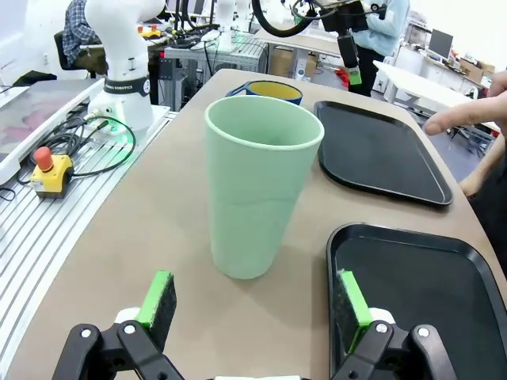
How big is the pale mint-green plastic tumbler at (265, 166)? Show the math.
True span ≈ 15.8 cm
Edge pixels: (263, 96), (270, 265)
Span in pixels = √((270 − 263)² + (265 − 96)²) = 169 px
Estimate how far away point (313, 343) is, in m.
0.234
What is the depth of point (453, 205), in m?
0.432
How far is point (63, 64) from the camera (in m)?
1.834
